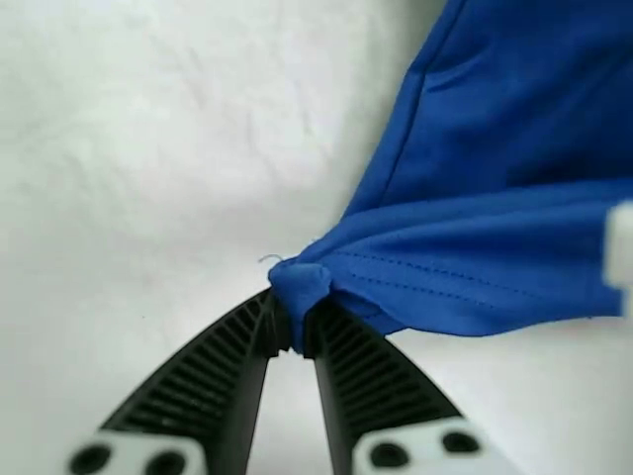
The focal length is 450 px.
How long would a straight line from the spot at <401, 46> to the spot at <531, 153> be, in cm? Round it.
Approximately 6 centimetres.
Tell me whether the spot at <401, 46> is closer to the camera than the spot at <197, 448>. (yes/no)
No.
Give me the range from the camera to the spot at <455, 382>. Give it in cm. Round it.
Approximately 18 centimetres.
Tell me how far into the scene the spot at <140, 369> sits, measured from the camera. Give it in cm. Round it.
Approximately 20 centimetres.
Which is nearer in depth, the spot at <531, 153> or the spot at <269, 185>?
The spot at <531, 153>.
